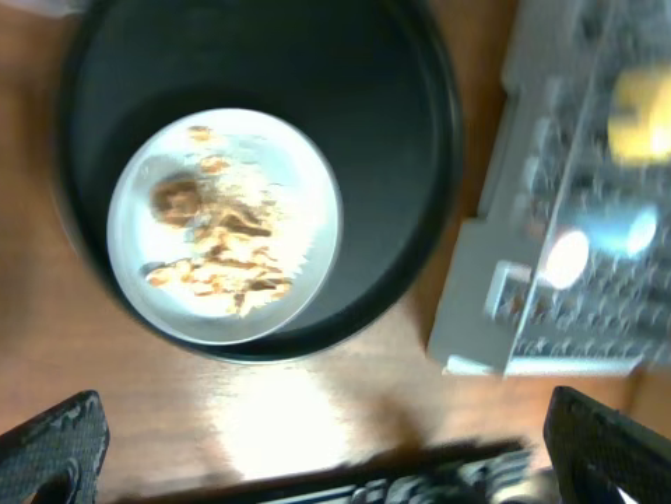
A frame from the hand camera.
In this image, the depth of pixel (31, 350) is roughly 32 centimeters.
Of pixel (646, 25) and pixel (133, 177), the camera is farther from pixel (646, 25).
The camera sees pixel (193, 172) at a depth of 34 centimeters.
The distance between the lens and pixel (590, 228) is 55 centimeters.
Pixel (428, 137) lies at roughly 47 centimeters from the camera.
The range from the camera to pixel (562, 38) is 46 centimeters.
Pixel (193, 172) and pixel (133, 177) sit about 4 centimeters from each other.
